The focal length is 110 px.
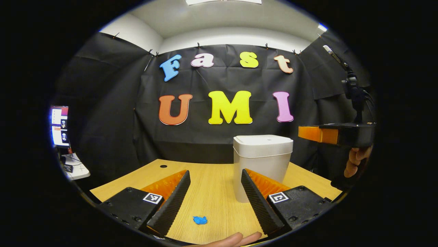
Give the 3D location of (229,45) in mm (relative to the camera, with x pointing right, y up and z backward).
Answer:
(137, 1048, -927)

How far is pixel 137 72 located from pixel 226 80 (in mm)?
898

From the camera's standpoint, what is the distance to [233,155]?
30.56 inches

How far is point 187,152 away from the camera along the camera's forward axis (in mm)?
816

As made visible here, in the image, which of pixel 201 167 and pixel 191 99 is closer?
pixel 201 167

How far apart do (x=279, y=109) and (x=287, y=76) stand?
431 millimetres

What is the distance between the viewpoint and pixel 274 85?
856 millimetres

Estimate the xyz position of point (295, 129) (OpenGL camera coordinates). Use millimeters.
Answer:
(679, -31, -783)

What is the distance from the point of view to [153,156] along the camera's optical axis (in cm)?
83.0

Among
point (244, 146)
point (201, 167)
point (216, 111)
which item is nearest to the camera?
point (244, 146)

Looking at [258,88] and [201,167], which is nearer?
[201,167]

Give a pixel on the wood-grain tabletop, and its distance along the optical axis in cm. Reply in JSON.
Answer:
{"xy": [212, 191], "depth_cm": 40.1}

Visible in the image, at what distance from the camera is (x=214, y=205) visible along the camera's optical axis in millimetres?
306

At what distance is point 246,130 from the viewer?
0.84 meters

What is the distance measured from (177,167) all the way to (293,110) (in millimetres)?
1086

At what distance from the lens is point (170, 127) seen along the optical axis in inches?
33.77

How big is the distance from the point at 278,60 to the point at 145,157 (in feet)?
5.83

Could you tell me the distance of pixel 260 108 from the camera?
2.796 feet
